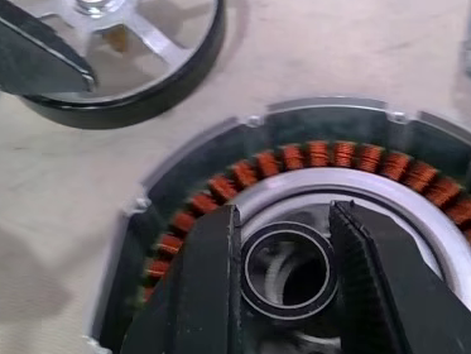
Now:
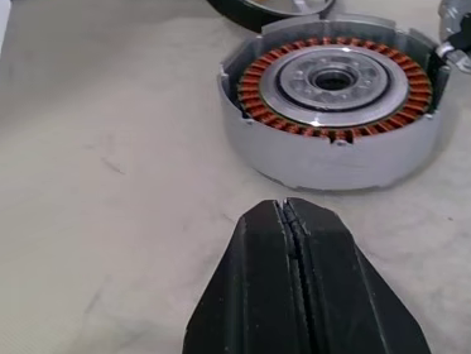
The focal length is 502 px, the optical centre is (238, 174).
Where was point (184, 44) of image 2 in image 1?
[40, 145]
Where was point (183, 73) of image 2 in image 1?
[50, 210]
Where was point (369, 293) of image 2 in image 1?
on the gripper
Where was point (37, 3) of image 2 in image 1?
out of view
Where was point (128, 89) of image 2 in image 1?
out of view
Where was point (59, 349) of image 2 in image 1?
out of view
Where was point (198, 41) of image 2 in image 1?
[61, 132]
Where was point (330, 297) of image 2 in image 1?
on the gripper
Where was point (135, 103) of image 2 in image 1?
out of view
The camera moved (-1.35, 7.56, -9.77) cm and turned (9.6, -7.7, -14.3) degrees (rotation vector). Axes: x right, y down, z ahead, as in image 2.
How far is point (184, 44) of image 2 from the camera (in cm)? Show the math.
Match in image 1: (40, 145)
Lens distortion: small
Corrected for the turn = (40, 145) rotated by (-9.6, 7.7, 14.3) degrees = (117, 190)
Disparity in y = 190 - 44 = 146 px
Pixels from centre = 190 - 174 = 16 px
Depth = (focal length * move down - pixels from centre * move ahead) / disparity = (502 * 7.56 - 16 * (-9.77)) / 146 = (3795.12 - (-156.32)) / 146 = 3951.44 / 146 = 27.1 cm
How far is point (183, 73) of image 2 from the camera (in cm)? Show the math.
Match in image 1: (50, 210)
Lens distortion: small
Corrected for the turn = (50, 210) rotated by (-9.6, 7.7, 14.3) degrees = (107, 253)
Disparity in y = 253 - 73 = 180 px
Pixels from centre = 253 - 174 = 79 px
Depth = (focal length * move down - pixels from centre * move ahead) / disparity = (502 * 7.56 - 79 * (-9.77)) / 180 = (3795.12 - (-771.83)) / 180 = 4566.95 / 180 = 25.4 cm
